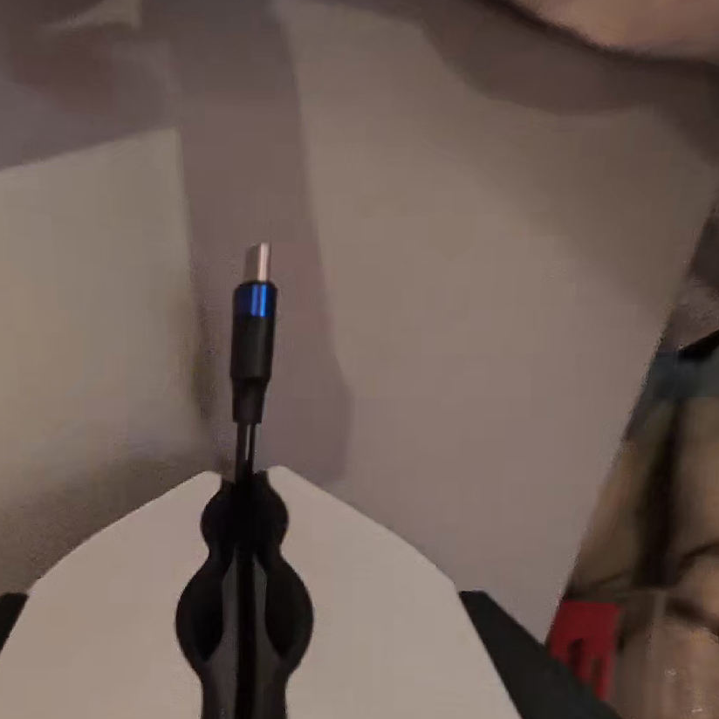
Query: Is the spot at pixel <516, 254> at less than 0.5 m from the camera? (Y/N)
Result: Y
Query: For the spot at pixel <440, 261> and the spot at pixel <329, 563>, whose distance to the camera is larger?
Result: spot at pixel <440, 261>
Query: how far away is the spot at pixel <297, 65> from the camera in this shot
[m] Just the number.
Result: 0.206
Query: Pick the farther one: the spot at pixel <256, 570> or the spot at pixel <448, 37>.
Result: spot at pixel <448, 37>
